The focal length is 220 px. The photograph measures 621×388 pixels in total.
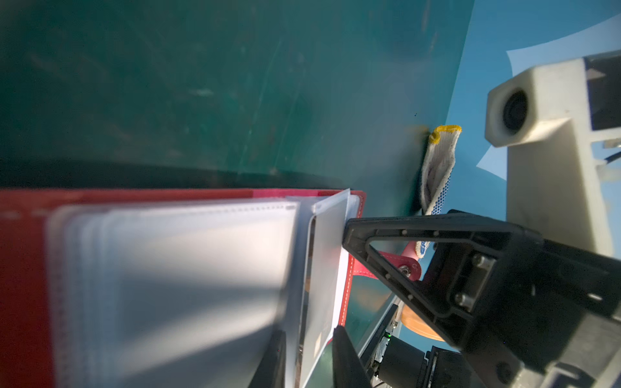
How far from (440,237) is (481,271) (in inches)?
0.88

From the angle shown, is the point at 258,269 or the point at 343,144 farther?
the point at 343,144

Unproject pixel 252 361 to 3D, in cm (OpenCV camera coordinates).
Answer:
(-2.2, 5.8, 8.7)

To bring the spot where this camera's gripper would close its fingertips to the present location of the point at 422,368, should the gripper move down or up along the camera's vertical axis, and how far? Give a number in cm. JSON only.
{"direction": "down", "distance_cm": 16.5}

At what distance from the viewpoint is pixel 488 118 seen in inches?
4.87

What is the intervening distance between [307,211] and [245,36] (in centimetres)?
6.3

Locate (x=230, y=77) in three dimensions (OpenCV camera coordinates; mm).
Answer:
(-21, -34, 61)

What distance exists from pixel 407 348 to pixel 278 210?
36.0 cm

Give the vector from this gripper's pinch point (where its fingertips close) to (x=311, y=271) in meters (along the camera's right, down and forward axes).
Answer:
(0.002, -0.021, 0.008)

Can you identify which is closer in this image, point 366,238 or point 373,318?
point 366,238

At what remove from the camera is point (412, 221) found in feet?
0.407

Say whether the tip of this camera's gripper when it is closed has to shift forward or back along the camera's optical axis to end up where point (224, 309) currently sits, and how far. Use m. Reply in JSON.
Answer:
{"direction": "back", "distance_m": 0.026}

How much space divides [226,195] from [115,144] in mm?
28

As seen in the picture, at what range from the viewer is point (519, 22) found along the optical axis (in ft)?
1.298

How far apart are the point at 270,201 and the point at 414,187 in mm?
302

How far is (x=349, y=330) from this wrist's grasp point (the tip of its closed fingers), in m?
0.147

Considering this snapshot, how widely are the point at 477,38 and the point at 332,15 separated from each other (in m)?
0.517

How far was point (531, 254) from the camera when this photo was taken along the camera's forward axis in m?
0.101

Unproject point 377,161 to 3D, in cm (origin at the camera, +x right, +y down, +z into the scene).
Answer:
(5.6, -3.3, 17.1)

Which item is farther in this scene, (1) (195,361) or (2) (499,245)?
(2) (499,245)

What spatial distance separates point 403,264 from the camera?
0.447 ft

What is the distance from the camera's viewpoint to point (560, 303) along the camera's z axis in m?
0.089

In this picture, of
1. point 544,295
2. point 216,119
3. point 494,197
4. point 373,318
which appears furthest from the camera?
point 494,197

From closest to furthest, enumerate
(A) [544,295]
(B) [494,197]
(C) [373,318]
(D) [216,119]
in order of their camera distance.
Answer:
1. (D) [216,119]
2. (A) [544,295]
3. (C) [373,318]
4. (B) [494,197]

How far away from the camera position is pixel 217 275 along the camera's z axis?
6.5 centimetres

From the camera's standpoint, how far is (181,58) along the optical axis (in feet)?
0.165

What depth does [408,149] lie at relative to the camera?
0.801 feet
